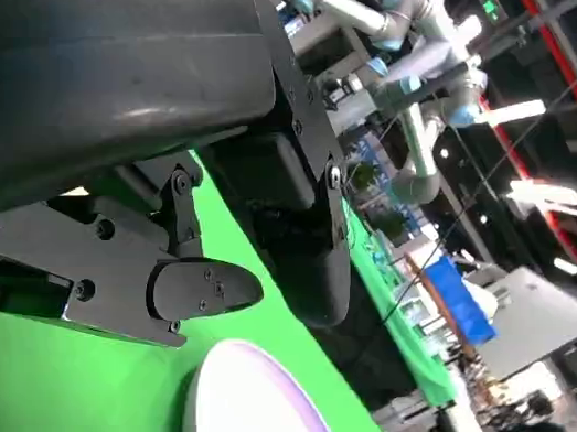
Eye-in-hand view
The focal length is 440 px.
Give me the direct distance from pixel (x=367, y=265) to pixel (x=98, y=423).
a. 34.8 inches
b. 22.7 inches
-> a.
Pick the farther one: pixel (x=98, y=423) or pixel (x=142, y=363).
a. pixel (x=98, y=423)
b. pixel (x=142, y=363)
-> b.
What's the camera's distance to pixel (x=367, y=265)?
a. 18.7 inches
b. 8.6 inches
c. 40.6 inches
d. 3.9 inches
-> c.
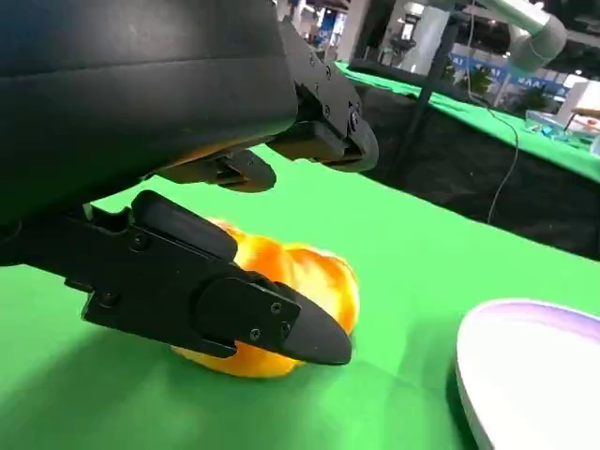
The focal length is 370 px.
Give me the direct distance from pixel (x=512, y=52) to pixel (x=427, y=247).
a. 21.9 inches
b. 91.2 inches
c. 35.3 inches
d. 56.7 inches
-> d.
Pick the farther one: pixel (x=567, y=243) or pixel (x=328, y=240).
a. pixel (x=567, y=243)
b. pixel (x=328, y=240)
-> a.
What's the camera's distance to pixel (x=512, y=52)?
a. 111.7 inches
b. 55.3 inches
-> b.
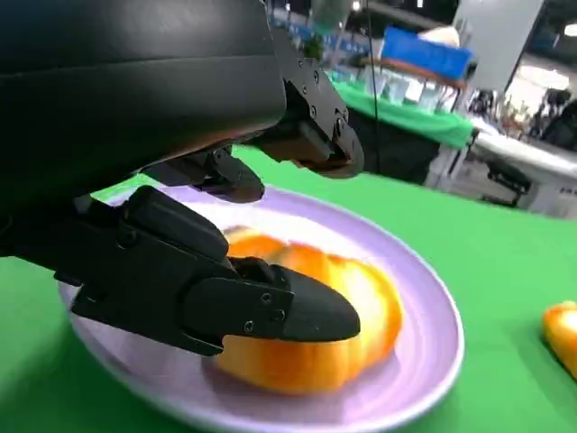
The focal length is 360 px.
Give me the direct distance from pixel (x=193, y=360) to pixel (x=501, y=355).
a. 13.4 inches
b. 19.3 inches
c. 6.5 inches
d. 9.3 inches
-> c.
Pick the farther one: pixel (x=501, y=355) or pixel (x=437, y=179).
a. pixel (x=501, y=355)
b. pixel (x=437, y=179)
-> b.
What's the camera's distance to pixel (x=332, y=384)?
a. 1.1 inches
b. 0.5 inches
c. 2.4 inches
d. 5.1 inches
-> d.
